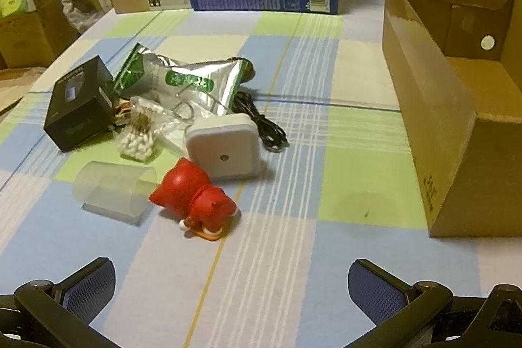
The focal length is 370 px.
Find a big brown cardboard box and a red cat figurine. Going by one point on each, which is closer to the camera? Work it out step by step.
Big brown cardboard box: pixel (513, 121), depth ≈ 18.3 cm
Red cat figurine: pixel (187, 192), depth ≈ 30.6 cm
Compare the depths: 18.3 < 30.6
Closer: big brown cardboard box
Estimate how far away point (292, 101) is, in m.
0.43
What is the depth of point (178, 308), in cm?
26.7
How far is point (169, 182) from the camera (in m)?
0.31
